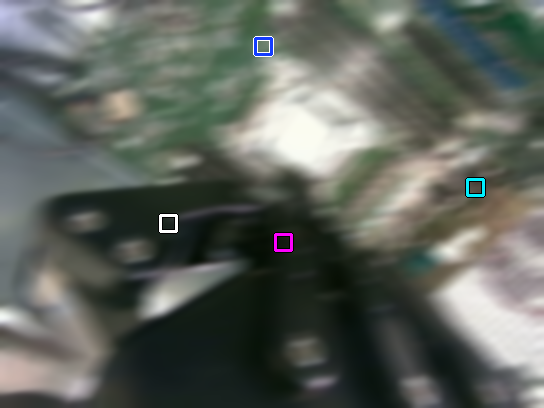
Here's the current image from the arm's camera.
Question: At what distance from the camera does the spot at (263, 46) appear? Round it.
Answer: 22 cm

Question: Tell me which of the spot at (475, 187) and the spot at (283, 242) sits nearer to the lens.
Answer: the spot at (283, 242)

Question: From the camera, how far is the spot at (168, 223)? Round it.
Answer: 8 cm

